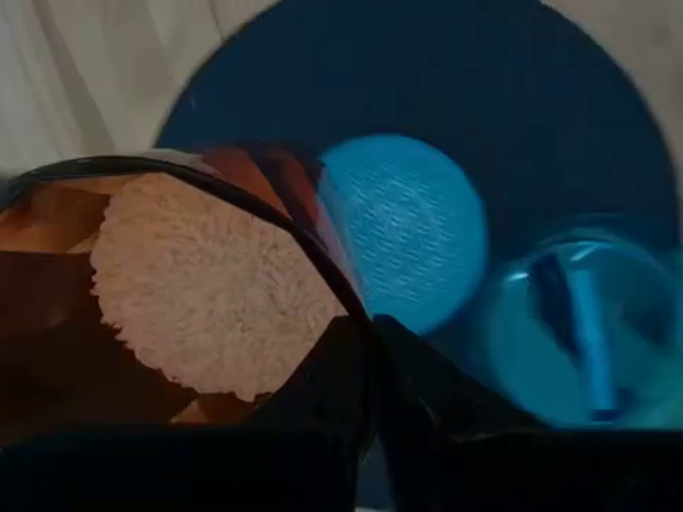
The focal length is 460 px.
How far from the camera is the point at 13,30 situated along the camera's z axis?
377mm

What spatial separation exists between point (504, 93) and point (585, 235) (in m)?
0.108

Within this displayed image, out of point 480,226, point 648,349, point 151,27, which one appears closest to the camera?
point 480,226

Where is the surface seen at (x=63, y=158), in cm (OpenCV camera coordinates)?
(-22.7, -7.9, 36.8)

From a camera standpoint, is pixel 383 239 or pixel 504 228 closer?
pixel 383 239

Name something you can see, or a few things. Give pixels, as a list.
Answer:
- cup (143, 297)

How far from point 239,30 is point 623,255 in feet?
1.021

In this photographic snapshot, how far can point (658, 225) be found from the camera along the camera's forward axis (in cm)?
29.5

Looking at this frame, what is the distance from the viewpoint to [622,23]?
30.2 cm

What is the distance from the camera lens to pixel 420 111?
32.1cm

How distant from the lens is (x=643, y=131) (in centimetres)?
29.7

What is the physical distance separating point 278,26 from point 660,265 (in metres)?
0.307

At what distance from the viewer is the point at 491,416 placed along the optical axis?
0.202ft

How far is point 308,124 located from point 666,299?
26.4 cm

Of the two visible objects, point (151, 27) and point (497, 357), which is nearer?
point (497, 357)

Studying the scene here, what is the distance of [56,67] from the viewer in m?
0.371

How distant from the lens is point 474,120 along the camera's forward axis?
0.315 m

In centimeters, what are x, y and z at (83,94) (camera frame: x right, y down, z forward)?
(-20.9, -13.1, 36.6)
